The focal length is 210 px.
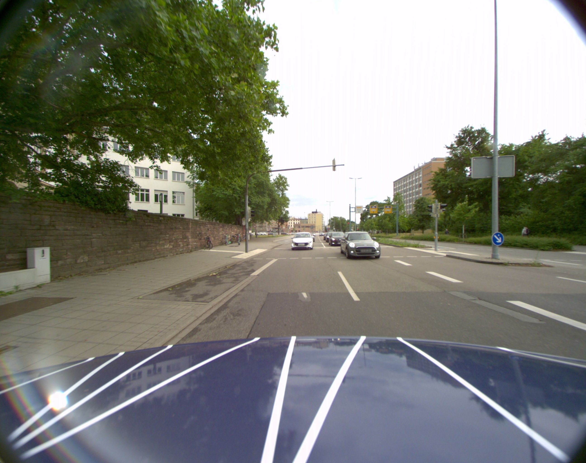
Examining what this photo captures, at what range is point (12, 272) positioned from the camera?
5.05m

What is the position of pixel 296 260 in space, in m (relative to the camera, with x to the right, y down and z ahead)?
(0.16, 1.52, 11.69)

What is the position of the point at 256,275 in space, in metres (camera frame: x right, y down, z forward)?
(-1.43, 1.59, 7.78)

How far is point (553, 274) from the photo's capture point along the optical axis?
706 cm

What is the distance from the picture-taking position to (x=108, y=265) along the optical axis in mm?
7643

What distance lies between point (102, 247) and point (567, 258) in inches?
932

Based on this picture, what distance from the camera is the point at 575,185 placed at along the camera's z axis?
62.1 ft

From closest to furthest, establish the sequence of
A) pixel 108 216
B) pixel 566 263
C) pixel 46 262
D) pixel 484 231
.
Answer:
1. pixel 46 262
2. pixel 108 216
3. pixel 566 263
4. pixel 484 231

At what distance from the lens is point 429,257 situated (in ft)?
37.9

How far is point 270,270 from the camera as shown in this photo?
887 cm

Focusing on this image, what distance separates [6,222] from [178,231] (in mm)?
7362

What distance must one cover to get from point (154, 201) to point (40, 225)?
2894cm

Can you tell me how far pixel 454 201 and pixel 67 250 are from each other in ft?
149

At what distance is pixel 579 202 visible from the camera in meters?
18.9

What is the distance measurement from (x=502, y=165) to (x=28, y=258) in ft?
56.2

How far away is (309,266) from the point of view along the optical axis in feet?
31.9

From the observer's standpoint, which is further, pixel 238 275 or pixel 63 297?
pixel 238 275

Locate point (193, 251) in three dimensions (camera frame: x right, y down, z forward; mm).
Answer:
(-7065, 1270, 14448)

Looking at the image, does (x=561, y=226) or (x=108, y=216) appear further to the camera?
(x=561, y=226)

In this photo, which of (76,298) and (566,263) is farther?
(566,263)

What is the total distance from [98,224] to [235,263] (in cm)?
549

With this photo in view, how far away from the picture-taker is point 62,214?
614 cm

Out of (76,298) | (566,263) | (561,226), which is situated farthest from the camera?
(561,226)
